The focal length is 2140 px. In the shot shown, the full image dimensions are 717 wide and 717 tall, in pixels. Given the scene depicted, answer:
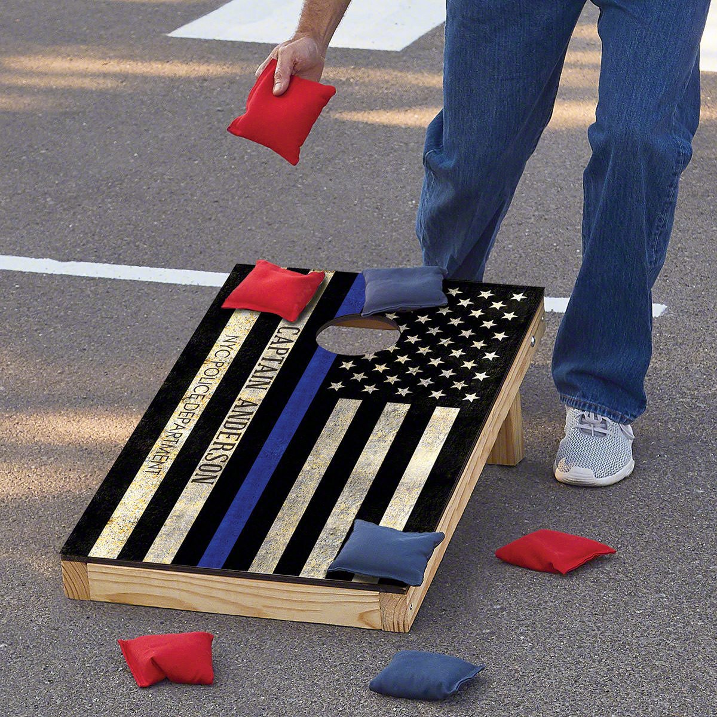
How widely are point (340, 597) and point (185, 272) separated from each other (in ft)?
8.76

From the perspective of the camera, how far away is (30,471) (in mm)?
4741

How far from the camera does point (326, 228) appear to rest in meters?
6.64

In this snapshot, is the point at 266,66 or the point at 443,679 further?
the point at 266,66

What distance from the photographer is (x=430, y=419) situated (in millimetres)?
4219

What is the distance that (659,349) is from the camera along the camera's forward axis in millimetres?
5412

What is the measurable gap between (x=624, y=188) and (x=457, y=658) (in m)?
1.07

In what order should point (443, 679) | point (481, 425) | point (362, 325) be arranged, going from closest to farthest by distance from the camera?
1. point (443, 679)
2. point (481, 425)
3. point (362, 325)

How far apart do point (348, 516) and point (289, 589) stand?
0.73 feet

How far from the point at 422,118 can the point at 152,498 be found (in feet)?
13.5

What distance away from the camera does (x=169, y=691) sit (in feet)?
11.9

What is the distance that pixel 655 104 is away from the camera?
406cm

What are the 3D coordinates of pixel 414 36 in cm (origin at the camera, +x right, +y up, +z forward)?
(24, 140, 925)

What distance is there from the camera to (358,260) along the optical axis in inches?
248

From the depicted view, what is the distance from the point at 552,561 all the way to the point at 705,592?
0.97ft

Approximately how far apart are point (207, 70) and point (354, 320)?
13.6 ft

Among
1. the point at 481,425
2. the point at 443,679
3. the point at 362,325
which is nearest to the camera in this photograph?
the point at 443,679

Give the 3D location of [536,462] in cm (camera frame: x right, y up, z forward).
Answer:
(39, -23, 471)

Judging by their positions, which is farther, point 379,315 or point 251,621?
point 379,315

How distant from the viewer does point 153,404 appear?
4.43 meters

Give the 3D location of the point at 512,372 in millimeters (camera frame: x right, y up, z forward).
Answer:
(317, -29, 4403)

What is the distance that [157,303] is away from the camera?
5.94 meters

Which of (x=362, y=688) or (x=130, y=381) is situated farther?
(x=130, y=381)
